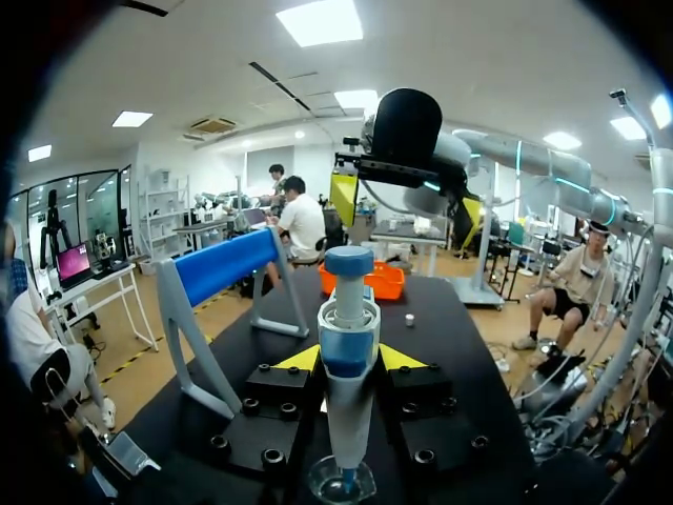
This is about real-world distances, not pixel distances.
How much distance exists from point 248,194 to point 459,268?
571.0 cm

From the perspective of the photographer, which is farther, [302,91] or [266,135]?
[266,135]

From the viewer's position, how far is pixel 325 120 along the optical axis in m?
3.47

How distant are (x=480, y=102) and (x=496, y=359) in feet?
10.44

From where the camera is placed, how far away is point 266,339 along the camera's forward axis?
508mm

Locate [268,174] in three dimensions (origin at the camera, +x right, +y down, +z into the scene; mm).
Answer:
(-2194, -2478, 5575)

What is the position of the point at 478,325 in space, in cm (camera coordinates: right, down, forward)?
(127.9, 60.7, 185.5)

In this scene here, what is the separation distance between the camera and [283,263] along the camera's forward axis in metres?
0.48

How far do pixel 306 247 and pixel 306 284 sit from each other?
1388 mm

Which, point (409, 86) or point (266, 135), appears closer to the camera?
point (409, 86)

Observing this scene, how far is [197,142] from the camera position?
3.78 meters

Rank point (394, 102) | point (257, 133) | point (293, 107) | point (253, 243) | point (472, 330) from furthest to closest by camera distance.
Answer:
point (257, 133)
point (293, 107)
point (472, 330)
point (253, 243)
point (394, 102)

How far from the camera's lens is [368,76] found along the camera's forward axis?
6.483 feet

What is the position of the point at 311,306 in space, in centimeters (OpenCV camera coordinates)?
(-11.3, 13.5, 68.5)

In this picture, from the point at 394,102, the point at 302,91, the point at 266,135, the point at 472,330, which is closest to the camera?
the point at 394,102

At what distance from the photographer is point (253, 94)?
87.32 inches

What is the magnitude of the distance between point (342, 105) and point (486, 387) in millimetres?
3737

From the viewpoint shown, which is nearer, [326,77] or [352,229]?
[326,77]

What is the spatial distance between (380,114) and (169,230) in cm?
494.5

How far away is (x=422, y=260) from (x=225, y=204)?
2859mm

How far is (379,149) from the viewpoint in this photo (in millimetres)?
211

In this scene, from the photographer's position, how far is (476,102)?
84.43 inches

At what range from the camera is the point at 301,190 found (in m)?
2.18
